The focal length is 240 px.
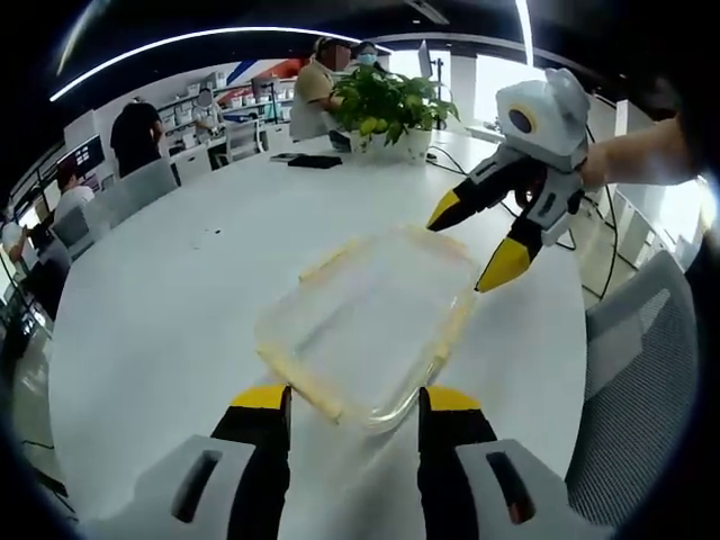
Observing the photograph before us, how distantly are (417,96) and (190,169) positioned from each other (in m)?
2.871

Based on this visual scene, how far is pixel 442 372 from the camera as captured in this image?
189 millimetres

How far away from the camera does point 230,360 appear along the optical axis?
19.7cm

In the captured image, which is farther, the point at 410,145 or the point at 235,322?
the point at 410,145

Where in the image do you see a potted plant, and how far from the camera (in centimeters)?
(392,110), 55.4 centimeters

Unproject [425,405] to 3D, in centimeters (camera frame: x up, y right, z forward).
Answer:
(-5.4, 2.9, 8.8)

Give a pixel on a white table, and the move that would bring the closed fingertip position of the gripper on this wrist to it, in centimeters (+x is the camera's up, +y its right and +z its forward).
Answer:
(169, 293), offset (3.0, -26.7, 14.1)

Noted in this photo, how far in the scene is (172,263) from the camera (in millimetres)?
316

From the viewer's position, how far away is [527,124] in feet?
0.378

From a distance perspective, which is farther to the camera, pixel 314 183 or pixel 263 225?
pixel 314 183

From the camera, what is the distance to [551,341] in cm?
19.8

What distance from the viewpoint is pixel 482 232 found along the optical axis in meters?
0.363

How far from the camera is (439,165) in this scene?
2.171ft

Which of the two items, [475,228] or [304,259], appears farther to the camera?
[475,228]

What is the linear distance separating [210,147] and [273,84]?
2.165m

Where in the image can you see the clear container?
(366,326)

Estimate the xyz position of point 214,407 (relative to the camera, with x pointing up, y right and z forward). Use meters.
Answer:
(-0.113, -0.125, 0.159)

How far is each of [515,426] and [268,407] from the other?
0.196 m

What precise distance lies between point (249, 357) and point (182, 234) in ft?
1.172

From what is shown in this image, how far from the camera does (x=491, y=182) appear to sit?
0.181 meters
